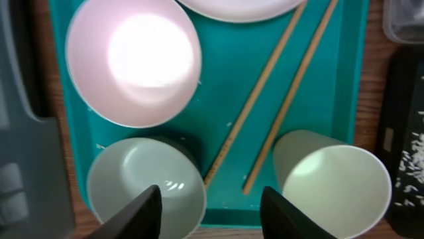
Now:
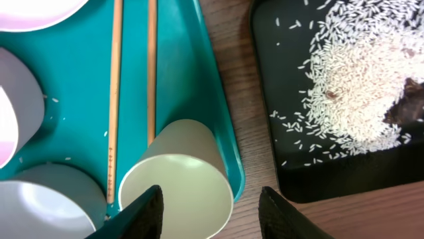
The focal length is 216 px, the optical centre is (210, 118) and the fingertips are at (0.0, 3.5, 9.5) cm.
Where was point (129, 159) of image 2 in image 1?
[241, 154]
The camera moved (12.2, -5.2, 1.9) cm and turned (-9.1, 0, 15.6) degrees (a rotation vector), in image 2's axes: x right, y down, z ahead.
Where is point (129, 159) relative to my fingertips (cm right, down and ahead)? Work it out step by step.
Same point in image 1: (241, 154)
Lens distortion: small
Without the rotation = (241, 154) rotated by (9.1, 0, -15.6) degrees = (245, 110)
Shift in x = 245 - 129 = 116 px
Pixels from centre = 245 - 210 = 35 px
Depth = (focal length * move right - pixels from centre * move ahead) / shift = (216 * 12.2 - 35 * 1.9) / 116 = (2635.2 - 66.5) / 116 = 2568.7 / 116 = 22.1 cm
Right of the camera = (x - centre x) * depth / focal length = (129 - 210) * 22.1 / 216 = -8.3 cm
Down from the camera = (y - centre y) * depth / focal length = (159 - 118) * 22.1 / 216 = 4.2 cm
From the fingertips = (right, down, depth) - fingertips = (-8.3, 4.2, 22.1) - (0.0, 3.5, 9.5) = (-8.3, 0.7, 12.6) cm
Between the fingers? no
